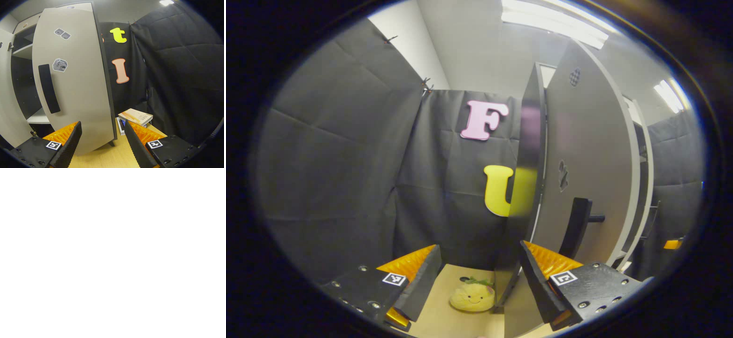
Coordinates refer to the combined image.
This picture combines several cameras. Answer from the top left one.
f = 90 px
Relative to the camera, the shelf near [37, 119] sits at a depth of 287 millimeters.
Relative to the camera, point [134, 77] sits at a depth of 1024 millimeters.
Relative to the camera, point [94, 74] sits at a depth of 298 millimeters.
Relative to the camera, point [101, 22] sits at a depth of 885 millimeters.
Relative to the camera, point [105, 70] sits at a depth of 326 millimeters.
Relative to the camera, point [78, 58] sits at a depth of 255 millimeters.
